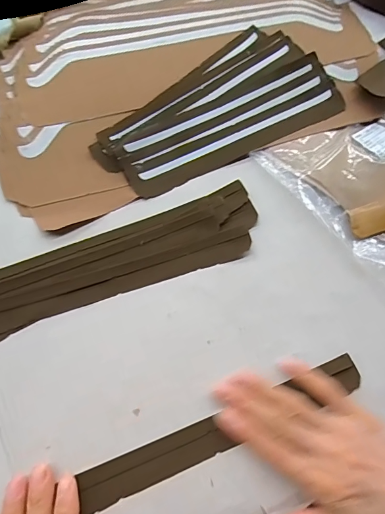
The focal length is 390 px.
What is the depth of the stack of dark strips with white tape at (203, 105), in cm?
42.4
